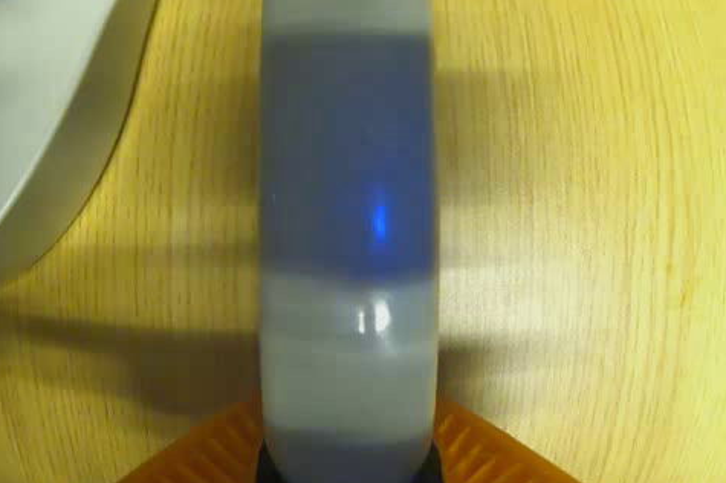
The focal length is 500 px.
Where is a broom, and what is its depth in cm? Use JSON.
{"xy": [349, 194], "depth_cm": 9.3}
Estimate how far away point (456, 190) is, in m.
0.139
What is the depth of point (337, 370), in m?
0.096
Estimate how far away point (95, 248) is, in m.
0.152
